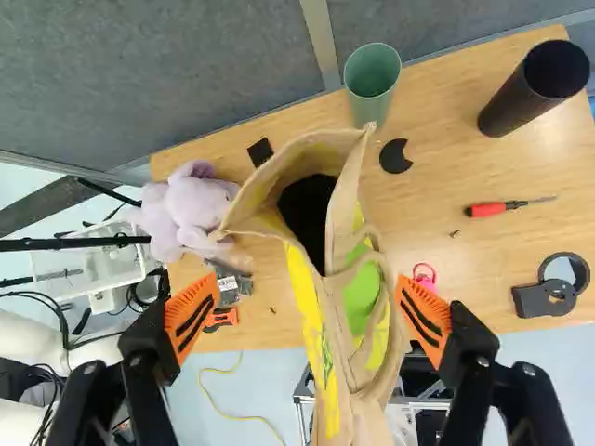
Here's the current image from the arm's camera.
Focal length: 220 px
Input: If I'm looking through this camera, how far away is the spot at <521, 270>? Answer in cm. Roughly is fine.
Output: About 44 centimetres.
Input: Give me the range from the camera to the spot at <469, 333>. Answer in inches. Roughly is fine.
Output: Its depth is about 4 inches.
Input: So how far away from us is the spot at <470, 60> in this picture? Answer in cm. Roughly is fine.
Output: Close to 46 centimetres.
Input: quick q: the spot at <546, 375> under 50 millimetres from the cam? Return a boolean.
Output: False
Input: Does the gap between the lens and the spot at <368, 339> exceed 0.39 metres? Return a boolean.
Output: False
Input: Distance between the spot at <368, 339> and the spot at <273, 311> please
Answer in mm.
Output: About 329 millimetres apart.
